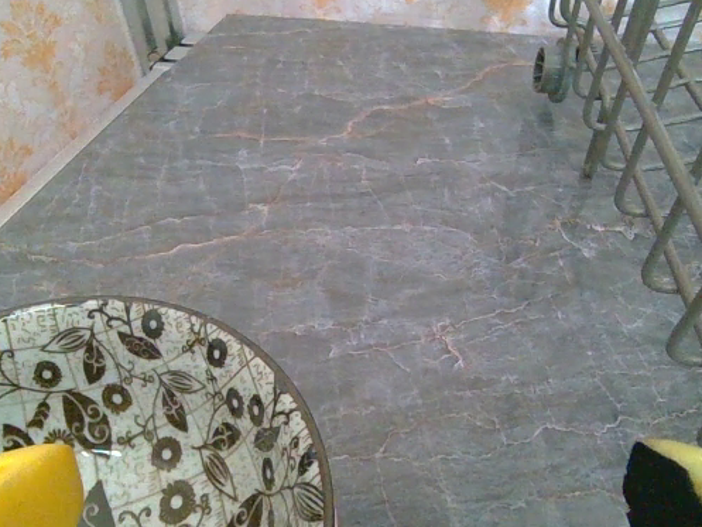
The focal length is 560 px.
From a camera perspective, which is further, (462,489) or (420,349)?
(420,349)

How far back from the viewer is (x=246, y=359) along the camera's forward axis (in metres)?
0.14

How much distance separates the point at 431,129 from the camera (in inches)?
12.88

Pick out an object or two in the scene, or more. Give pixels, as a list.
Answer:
- rack (689, 167)

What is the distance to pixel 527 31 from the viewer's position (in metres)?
0.42

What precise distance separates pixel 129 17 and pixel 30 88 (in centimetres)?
12.1

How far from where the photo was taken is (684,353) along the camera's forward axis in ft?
0.69

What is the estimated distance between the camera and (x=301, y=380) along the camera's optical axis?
207 millimetres

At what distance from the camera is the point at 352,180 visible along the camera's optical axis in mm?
294

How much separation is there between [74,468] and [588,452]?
157 millimetres

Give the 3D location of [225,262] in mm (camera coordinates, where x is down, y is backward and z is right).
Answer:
(-1, -253, -57)

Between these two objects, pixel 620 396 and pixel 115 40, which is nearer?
pixel 620 396

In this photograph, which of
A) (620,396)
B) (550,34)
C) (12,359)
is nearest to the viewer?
(12,359)

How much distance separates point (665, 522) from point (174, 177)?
0.901ft

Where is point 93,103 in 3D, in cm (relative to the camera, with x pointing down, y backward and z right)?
(-12.6, -43.5, -20.4)

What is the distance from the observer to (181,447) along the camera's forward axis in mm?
151

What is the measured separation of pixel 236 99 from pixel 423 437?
258 millimetres

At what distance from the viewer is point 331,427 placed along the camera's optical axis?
0.633 ft
